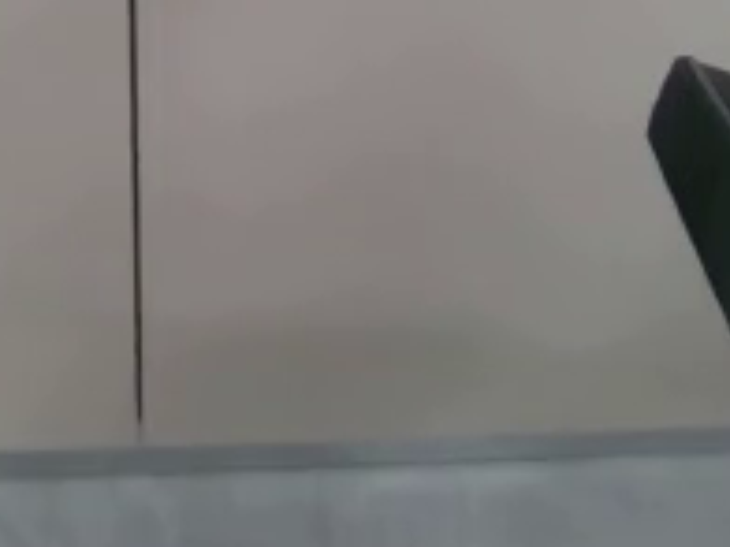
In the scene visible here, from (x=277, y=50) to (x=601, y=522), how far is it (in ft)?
1.578

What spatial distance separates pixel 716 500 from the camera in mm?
880

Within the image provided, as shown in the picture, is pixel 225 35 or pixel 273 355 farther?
pixel 273 355

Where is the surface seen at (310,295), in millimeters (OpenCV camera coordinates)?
(-30, 10, 620)

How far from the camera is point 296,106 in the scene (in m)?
0.515

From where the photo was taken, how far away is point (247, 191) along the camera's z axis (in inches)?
21.73

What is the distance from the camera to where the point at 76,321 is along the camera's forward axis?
60.5cm

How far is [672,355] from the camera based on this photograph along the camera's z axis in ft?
2.334

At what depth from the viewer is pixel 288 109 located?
516mm

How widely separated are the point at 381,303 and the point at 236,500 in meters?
0.249

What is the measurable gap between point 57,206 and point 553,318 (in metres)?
0.272

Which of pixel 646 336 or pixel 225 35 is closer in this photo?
pixel 225 35

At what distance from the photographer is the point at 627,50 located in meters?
0.524

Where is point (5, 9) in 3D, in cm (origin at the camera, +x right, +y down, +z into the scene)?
(-13.8, -10.2, 44.6)

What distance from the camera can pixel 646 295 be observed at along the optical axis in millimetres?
663

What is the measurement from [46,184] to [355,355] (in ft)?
0.698

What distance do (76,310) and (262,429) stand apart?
157mm

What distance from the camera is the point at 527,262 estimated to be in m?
0.625

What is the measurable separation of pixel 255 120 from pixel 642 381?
314mm

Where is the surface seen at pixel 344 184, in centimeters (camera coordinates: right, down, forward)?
(-1.1, -4.2, 55.8)
